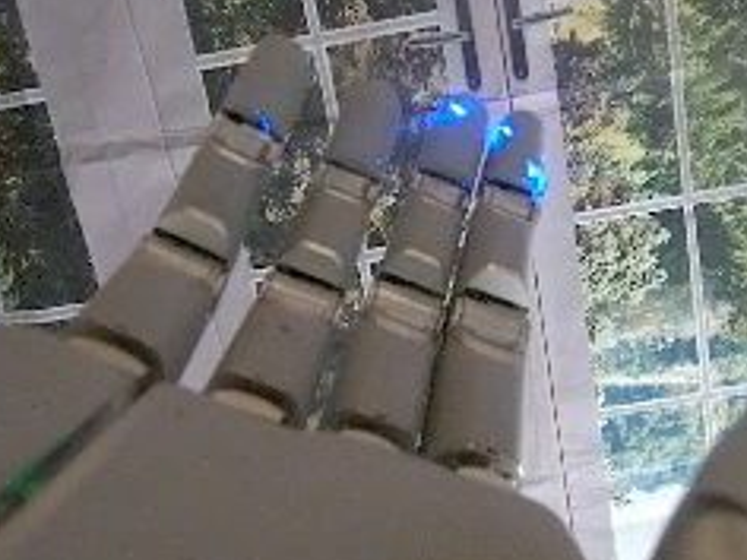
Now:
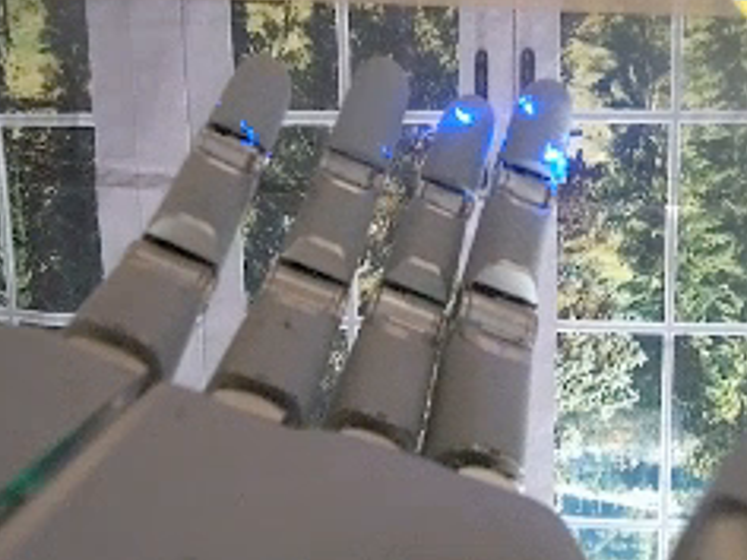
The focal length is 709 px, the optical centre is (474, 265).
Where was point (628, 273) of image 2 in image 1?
[639, 151]
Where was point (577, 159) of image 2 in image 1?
[571, 40]
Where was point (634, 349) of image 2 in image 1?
[656, 228]
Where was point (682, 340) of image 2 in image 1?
[702, 209]
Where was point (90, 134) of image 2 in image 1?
[42, 111]
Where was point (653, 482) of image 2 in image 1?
[692, 356]
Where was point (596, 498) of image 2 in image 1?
[637, 382]
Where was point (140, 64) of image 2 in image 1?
[82, 23]
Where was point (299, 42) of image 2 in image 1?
out of view
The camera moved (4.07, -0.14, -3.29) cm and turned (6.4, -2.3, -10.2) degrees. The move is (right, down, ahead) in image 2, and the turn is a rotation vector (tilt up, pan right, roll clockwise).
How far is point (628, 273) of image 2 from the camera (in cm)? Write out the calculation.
Match in image 1: (639, 151)
Lens distortion: small, but non-square pixels can throw off triangulation
Depth ≈ 70.9 cm
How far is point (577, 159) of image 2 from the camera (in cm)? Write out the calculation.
Match in image 1: (571, 40)
Lens distortion: small, but non-square pixels can throw off triangulation
Depth ≈ 69.9 cm
